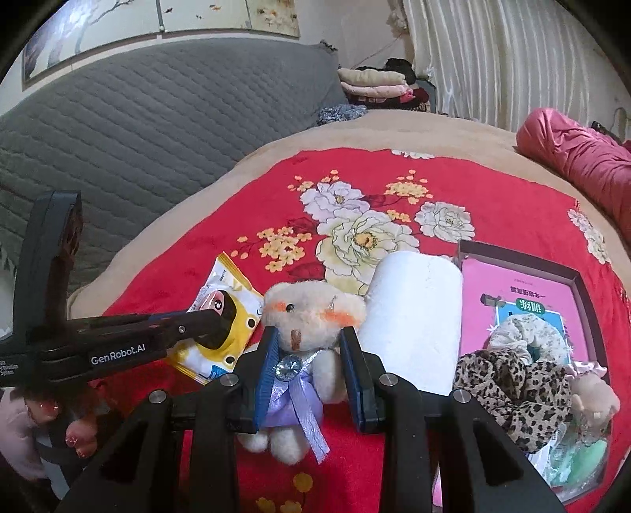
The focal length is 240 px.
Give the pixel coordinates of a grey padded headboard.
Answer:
[158,118]

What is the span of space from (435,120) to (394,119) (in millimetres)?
269

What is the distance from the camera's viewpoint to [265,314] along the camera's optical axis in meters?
0.13

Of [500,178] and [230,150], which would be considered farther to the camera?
[230,150]

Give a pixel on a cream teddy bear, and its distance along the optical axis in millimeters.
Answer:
(312, 312), 120 millimeters

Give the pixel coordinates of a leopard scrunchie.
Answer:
(509, 383)

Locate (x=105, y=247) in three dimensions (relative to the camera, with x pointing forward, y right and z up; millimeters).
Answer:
(451, -523, 58)

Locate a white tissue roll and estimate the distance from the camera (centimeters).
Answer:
(414, 316), 15.7 centimeters

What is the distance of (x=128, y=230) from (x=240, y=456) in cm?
61.2

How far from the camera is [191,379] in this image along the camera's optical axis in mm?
213

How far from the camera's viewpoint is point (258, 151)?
0.84 metres

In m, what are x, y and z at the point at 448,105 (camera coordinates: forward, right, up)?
(1.826, 1.452, 1.734)

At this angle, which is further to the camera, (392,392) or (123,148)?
(123,148)

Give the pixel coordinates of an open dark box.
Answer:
(525, 257)

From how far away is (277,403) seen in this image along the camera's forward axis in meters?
0.10

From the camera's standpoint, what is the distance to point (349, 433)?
6.55 inches

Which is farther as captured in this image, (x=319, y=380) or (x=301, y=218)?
(x=301, y=218)

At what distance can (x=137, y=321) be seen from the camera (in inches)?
6.34

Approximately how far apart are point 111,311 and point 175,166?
1.628ft

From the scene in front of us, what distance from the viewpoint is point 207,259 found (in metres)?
0.37

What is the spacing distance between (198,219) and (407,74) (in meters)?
2.43

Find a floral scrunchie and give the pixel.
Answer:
[525,336]

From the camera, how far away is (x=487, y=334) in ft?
0.66
